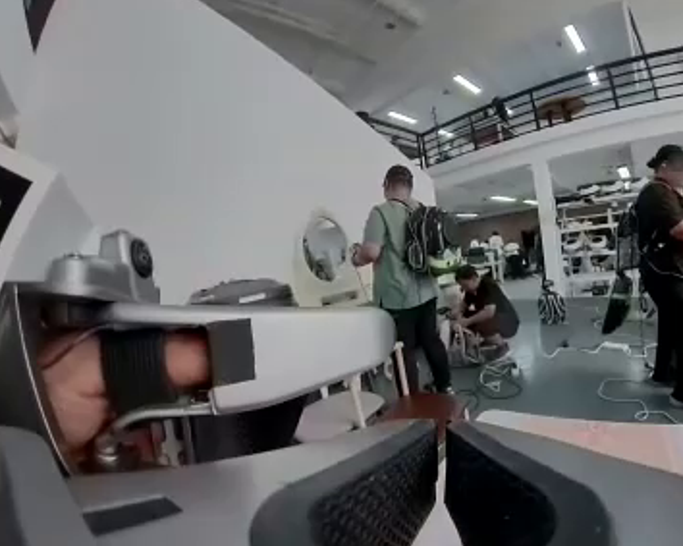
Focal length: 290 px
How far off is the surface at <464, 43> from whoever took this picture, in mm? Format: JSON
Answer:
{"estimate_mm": 4760}
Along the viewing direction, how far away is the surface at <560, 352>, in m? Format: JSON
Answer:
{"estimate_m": 2.077}
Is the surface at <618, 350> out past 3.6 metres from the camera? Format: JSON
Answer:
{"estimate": false}
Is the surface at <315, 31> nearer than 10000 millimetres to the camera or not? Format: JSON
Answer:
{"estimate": true}
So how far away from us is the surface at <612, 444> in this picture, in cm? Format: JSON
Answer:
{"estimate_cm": 35.8}
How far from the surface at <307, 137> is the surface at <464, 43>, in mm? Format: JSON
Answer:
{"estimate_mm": 4877}
